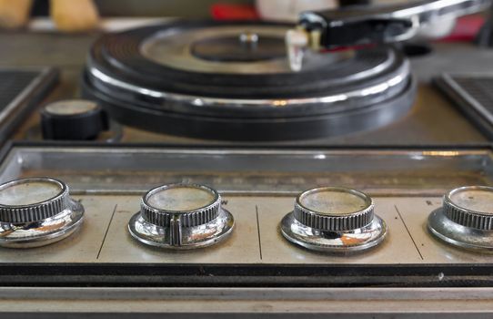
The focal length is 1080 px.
wondering how long the round metal knob @ 181,217 is
(in inches)
=> 1.7 in
Determine whether the round metal knob @ 181,217 or the small black knob @ 73,120 is closer to the camera.
=> The round metal knob
Whats the length of the small black knob @ 73,120
(in inches)
=> 1.4 in
The small black knob @ 73,120 to the round metal knob @ 181,217, how far? (in inches)
=> 5.1 in
